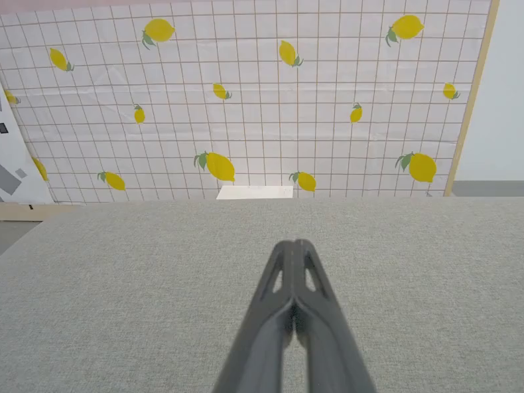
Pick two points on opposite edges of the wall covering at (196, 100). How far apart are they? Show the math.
Actual size ≈ 122.1 cm
Edge pixels: (12, 104), (468, 95)
Size in the image = √((468 − 12)² + (104 − 95)²) = 456 px
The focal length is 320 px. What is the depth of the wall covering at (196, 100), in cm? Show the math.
Distance from the camera = focal length × actual size ÷ size in the image = 320 × 122.1 ÷ 456 = 85.7 cm
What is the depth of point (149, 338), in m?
0.254
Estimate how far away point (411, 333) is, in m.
0.248
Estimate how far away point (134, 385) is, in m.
0.224
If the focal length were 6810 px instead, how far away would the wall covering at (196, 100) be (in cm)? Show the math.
Distance from the camera = focal length × actual size ÷ size in the image = 6810 × 122.1 ÷ 456 = 1823.5 cm
